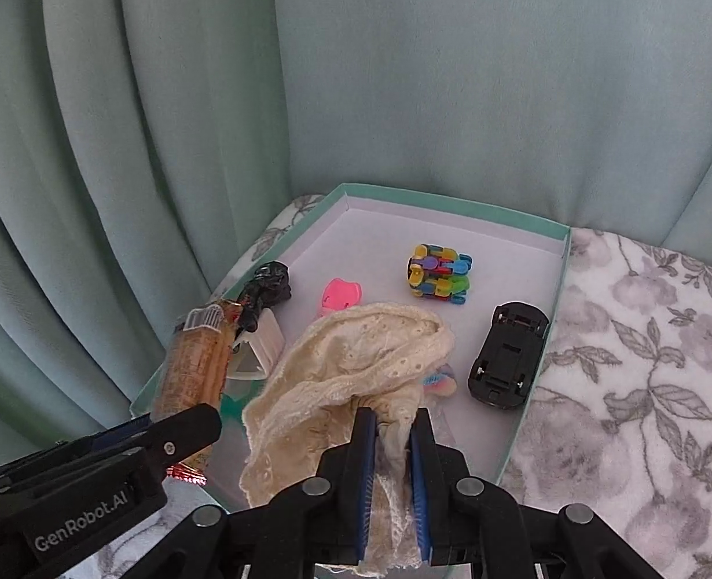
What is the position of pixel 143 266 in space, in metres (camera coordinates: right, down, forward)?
(-0.166, -0.021, 0.242)

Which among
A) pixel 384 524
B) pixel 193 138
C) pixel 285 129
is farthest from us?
pixel 285 129

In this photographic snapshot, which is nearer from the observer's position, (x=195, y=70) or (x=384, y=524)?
(x=384, y=524)

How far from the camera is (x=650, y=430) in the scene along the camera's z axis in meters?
0.15

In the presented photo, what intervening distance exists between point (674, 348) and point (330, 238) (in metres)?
0.32

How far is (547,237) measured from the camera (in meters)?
0.27

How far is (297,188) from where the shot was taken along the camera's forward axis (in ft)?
1.33

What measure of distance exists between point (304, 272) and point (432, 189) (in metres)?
0.14

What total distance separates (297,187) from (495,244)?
9.22 inches

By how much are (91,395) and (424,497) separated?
277mm

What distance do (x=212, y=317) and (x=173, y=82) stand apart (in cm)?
18.3

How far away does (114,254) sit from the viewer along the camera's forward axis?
229 mm

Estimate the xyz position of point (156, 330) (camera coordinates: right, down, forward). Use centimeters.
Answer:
(-17.8, 3.2, 27.8)

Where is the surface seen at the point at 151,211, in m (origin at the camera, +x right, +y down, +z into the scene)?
(-0.158, -0.063, 0.238)

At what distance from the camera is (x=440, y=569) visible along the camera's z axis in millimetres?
132

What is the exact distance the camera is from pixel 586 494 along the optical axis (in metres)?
0.14

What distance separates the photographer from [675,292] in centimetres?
21.3

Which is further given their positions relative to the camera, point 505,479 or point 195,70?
point 195,70

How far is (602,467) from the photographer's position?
146 millimetres

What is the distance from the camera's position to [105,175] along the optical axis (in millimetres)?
192

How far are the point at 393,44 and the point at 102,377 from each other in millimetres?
352

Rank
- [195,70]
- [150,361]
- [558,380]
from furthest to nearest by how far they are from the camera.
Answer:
[150,361] → [195,70] → [558,380]
